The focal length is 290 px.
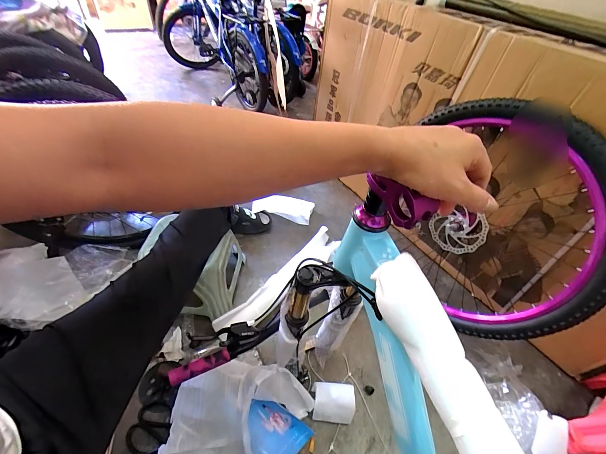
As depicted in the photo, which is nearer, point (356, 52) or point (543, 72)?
point (543, 72)

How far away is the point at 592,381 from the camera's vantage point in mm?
816

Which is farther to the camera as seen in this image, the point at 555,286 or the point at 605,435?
the point at 555,286

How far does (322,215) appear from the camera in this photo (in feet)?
4.205

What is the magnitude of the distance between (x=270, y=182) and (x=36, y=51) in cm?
123.7

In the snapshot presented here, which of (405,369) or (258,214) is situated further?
(258,214)

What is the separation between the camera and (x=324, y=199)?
133.0 cm

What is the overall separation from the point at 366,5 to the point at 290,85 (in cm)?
105.6

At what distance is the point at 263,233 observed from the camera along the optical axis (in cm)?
113.5

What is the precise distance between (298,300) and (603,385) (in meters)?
0.914

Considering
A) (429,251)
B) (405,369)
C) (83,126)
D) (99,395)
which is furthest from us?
(429,251)

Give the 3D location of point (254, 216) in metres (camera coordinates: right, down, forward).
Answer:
(-0.189, -0.042, 1.117)

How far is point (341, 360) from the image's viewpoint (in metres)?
0.840

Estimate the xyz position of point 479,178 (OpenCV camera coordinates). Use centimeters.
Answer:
(19.1, -5.2, 31.1)

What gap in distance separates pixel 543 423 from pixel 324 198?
100.0 cm

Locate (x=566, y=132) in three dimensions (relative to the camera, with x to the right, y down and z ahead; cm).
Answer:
(58.1, -20.9, 63.2)

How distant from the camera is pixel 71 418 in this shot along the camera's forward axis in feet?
1.373

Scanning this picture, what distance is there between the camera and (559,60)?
2.048ft

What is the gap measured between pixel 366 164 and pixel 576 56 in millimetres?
675

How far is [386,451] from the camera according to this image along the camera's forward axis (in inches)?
28.27

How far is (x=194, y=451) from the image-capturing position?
639 mm

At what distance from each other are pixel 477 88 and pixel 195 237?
0.853 meters

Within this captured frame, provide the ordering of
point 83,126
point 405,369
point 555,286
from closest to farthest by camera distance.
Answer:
point 83,126 < point 405,369 < point 555,286
